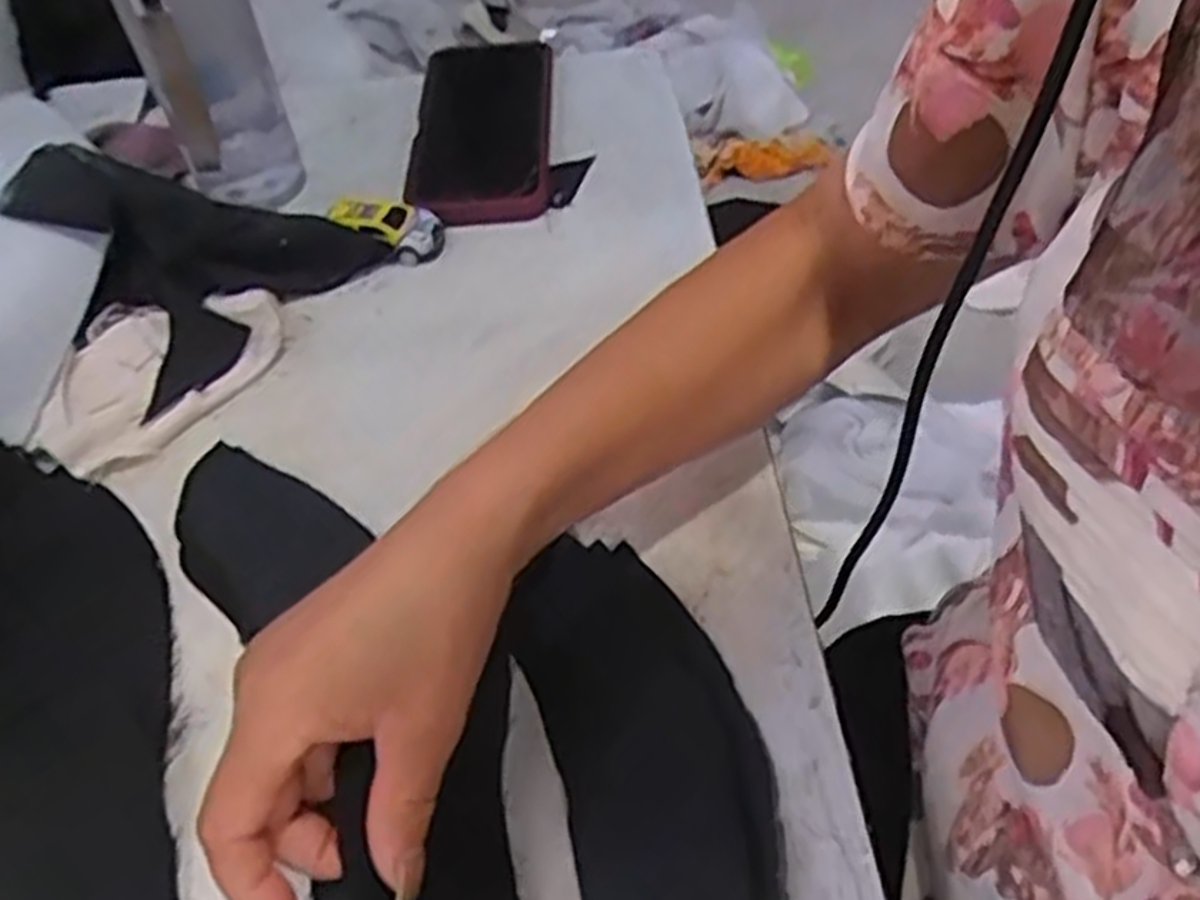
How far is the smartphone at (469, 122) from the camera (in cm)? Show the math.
Edge pixels: (477, 46), (477, 225)
Actual size across the line of sight: about 10.4 cm
Size in pixels = 225 - 46 = 179 px
Focal length: about 1060 px
Depth = focal length * actual size / size in pixels = 1060 * 10.4 / 179 = 61.6 cm
